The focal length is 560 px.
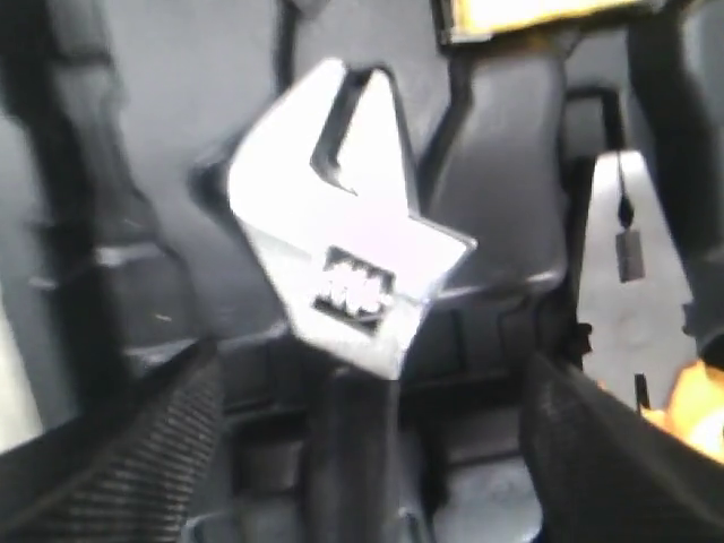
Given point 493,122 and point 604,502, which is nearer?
point 604,502

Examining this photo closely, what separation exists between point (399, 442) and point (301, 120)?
0.274 ft

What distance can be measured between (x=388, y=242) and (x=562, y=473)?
56 mm

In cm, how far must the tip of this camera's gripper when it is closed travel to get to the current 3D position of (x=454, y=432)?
3.3

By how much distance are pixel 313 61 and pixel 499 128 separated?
1.74 inches

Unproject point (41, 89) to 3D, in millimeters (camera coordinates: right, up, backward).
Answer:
(-76, 38, -135)

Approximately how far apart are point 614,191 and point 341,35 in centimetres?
7.5

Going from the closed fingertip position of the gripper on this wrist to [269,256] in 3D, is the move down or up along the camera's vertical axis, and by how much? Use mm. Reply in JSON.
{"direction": "up", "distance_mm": 32}

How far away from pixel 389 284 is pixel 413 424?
0.139 feet

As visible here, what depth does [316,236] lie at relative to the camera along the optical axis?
0.408 feet

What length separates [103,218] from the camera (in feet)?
0.482

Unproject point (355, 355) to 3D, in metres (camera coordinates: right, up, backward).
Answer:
(-0.001, -0.024, -0.128)

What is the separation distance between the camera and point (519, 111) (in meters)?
0.125

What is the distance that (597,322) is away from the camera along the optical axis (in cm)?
14.3

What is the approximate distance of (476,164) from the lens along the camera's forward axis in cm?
12.7

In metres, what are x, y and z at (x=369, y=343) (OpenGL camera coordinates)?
(0.002, -0.021, -0.128)

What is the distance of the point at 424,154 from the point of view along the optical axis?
12.9cm

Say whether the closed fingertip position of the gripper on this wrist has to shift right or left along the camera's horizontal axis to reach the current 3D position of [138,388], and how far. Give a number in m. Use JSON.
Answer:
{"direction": "left", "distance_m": 0.038}

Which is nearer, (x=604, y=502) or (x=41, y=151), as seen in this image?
(x=604, y=502)

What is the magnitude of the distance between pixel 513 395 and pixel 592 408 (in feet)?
0.192

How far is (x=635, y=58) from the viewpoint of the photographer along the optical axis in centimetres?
13.3

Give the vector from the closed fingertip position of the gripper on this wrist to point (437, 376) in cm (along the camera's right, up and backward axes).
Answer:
(2.0, -0.2, -4.0)

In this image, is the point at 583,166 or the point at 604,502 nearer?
the point at 604,502

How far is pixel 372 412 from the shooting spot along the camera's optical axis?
12.8 cm

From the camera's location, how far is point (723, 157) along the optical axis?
0.124 m
